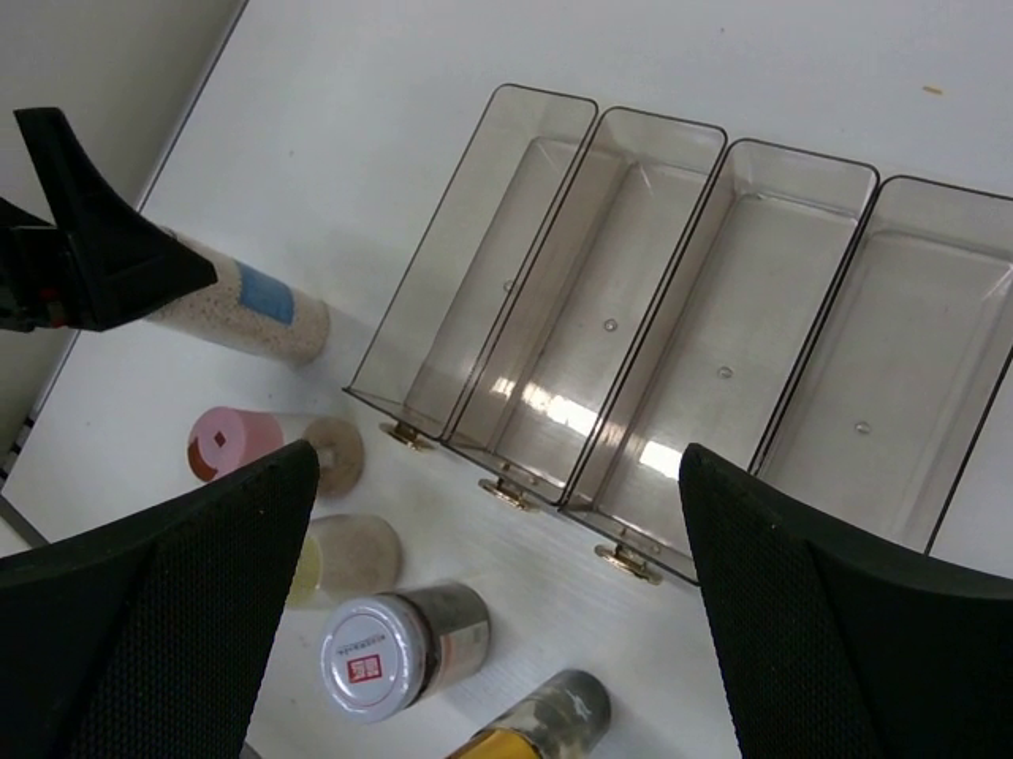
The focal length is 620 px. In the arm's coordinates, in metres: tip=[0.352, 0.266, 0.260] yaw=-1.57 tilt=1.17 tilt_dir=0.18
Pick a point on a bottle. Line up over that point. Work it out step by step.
Bottle: at (561, 720)
Where the gripper would land: (672, 506)
Offset right in the image ≈ -0.049 m
Offset up in the image ≈ -0.105 m
Image right, in the arm's axes = (cos(yaw), sin(yaw)) = (cos(-1.57), sin(-1.57)) = (0.001, -1.000)
Image up, in the arm's axes = (-sin(yaw), cos(yaw)) = (1.000, 0.001)
Move = offset right · image right + offset up · image up = -0.049 · (0.001, -1.000) + (-0.105) · (1.000, 0.001) = (-0.105, 0.049) m
New position = tip + move = (0.352, 0.266) + (-0.105, 0.049) = (0.247, 0.315) m
Length of the move = √((-0.105)² + 0.049²) = 0.116 m
Lined up to begin with (within 0.02 m)? 0.116 ≥ 0.02, so no
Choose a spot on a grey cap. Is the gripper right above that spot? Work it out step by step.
Grey cap: at (374, 639)
Where the gripper would land: (672, 506)
Offset right in the image ≈ -0.138 m
Offset up in the image ≈ -0.069 m
Image right, in the arm's axes = (cos(yaw), sin(yaw)) = (cos(-1.57), sin(-1.57)) = (0.001, -1.000)
Image up, in the arm's axes = (-sin(yaw), cos(yaw)) = (1.000, 0.001)
Move = offset right · image right + offset up · image up = -0.138 · (0.001, -1.000) + (-0.069) · (1.000, 0.001) = (-0.069, 0.138) m
New position = tip + move = (0.352, 0.266) + (-0.069, 0.138) = (0.283, 0.404) m
Length of the move = √((-0.069)² + 0.138²) = 0.154 m
Lined up (within 0.02 m)? 0.154 ≥ 0.02, so no
